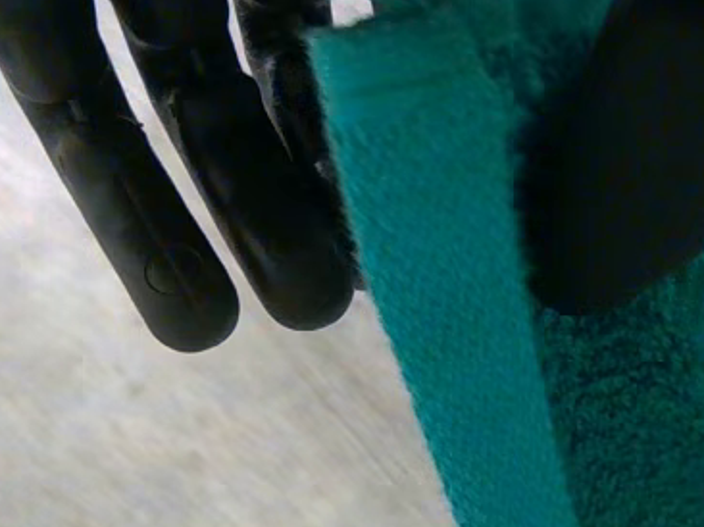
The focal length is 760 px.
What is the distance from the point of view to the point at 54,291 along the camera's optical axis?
0.70m

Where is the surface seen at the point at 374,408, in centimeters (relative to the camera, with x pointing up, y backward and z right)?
(-13.9, -71.0, 2.2)

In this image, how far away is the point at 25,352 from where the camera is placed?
68.0 centimetres

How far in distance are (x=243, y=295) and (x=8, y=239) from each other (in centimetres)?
21.9

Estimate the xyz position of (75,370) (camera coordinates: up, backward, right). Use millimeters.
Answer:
(-97, -682, -246)

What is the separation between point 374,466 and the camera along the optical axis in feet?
2.27

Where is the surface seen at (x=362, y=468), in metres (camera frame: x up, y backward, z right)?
(-0.191, -0.689, 0.010)

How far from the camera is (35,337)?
68.6 cm

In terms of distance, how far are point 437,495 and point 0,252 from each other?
46.0cm

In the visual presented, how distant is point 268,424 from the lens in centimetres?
69.0

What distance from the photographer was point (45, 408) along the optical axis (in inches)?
26.20

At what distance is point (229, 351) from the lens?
2.327 feet

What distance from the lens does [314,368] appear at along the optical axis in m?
0.72

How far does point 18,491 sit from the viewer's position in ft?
2.09
